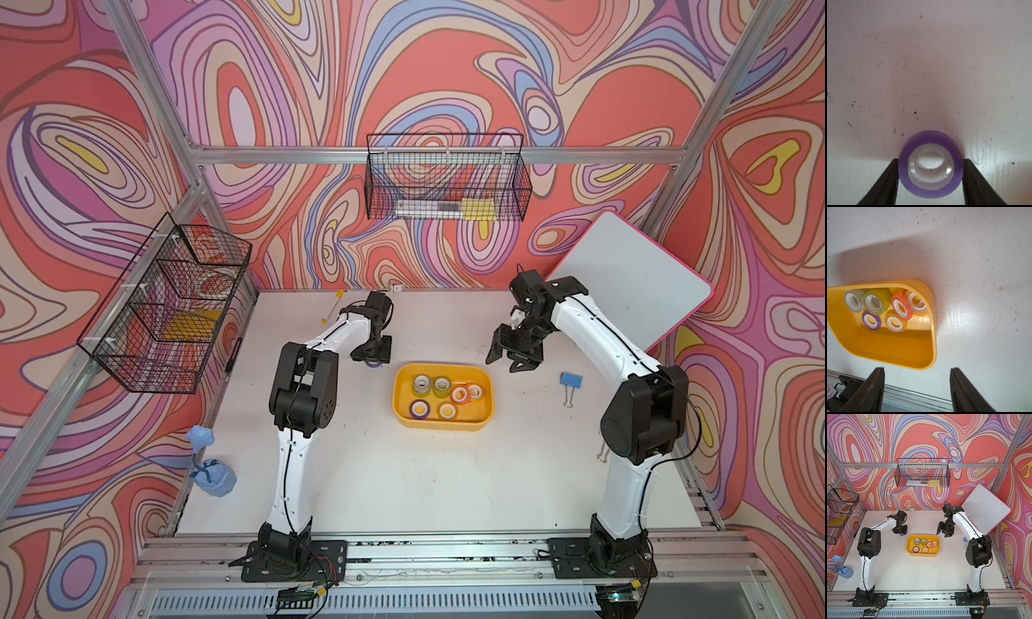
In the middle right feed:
Estimate the straight-line distance from the gripper tips to the yellow box located at (x=885, y=349).
208 millimetres

